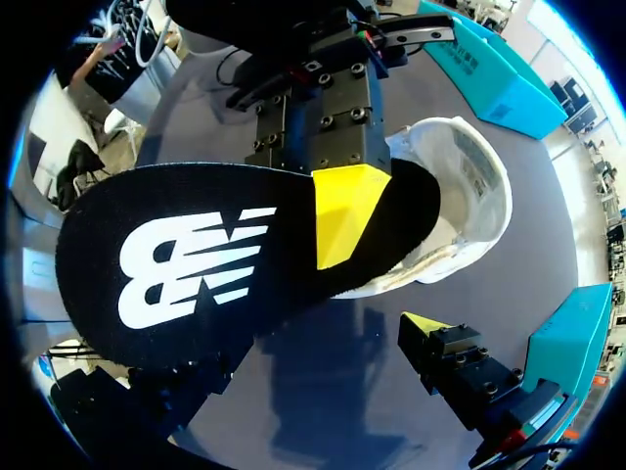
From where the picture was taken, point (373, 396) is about 184 mm away.
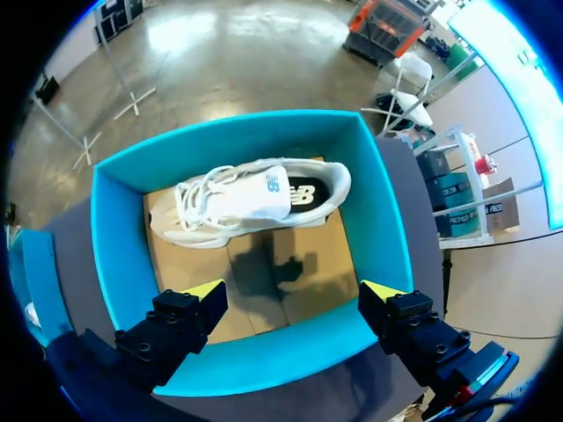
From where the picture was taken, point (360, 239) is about 295 mm away.
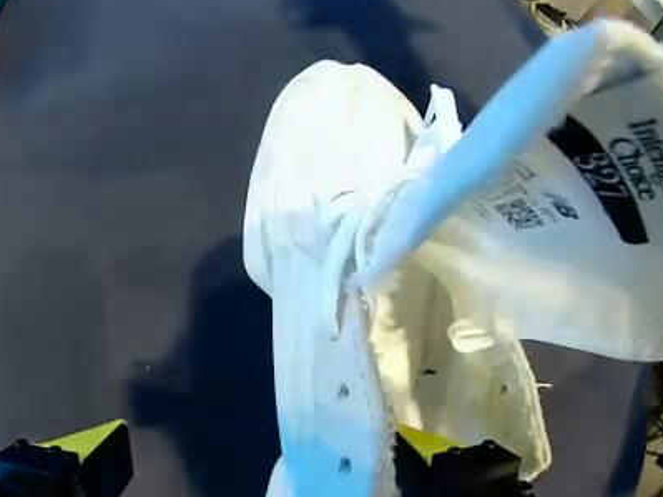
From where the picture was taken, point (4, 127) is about 168 mm away.
